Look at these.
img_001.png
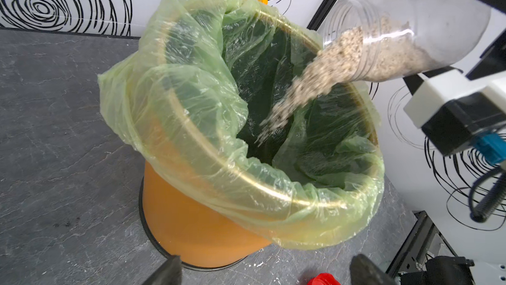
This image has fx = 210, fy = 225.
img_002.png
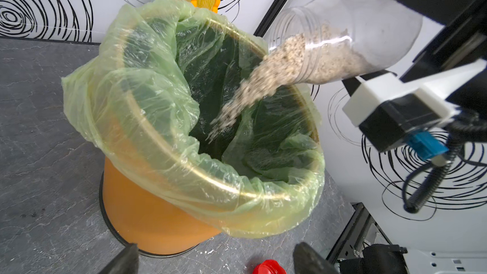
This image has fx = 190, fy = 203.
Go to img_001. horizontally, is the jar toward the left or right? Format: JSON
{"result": "right"}
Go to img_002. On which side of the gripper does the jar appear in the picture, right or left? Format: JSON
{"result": "right"}
